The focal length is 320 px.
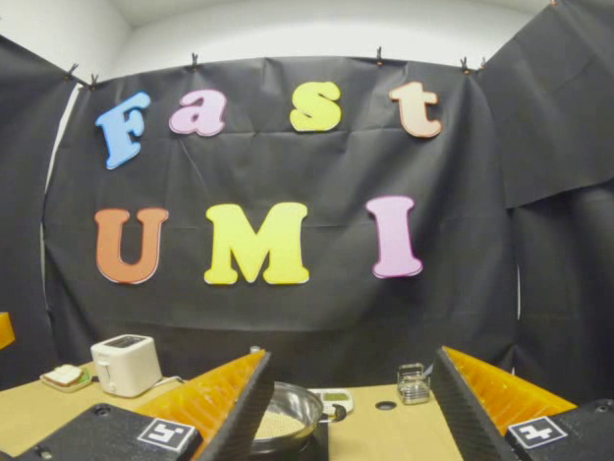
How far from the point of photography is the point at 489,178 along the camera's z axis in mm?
1015

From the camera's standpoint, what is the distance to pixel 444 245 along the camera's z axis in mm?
1009

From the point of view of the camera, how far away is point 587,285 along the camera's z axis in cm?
57.5

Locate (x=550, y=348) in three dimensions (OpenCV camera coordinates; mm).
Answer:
(732, 419, 685)

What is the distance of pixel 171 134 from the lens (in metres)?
1.179

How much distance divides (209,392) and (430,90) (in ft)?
4.711

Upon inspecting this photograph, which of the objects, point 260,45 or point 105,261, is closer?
point 105,261

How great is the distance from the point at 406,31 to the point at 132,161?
7.105ft

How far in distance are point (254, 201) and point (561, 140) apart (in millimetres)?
1059

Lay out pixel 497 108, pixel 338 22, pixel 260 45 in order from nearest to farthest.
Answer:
pixel 497 108, pixel 260 45, pixel 338 22

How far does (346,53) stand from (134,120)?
1.061 metres

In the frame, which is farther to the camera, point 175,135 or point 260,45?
point 260,45

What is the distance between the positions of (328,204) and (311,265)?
248 mm

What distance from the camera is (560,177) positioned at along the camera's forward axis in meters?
0.687

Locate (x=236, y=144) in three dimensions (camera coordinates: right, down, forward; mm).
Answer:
(-283, -375, 1173)

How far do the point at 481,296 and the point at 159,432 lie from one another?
1.094 meters

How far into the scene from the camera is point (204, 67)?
127.2 centimetres

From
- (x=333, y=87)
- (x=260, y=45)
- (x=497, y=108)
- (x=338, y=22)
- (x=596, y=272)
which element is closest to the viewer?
(x=596, y=272)

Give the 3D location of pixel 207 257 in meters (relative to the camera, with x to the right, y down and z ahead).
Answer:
(-0.353, 0.105, 1.075)

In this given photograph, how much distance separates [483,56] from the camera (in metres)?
1.198

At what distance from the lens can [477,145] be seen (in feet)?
3.484

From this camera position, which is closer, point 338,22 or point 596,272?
point 596,272

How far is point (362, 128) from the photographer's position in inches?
45.97
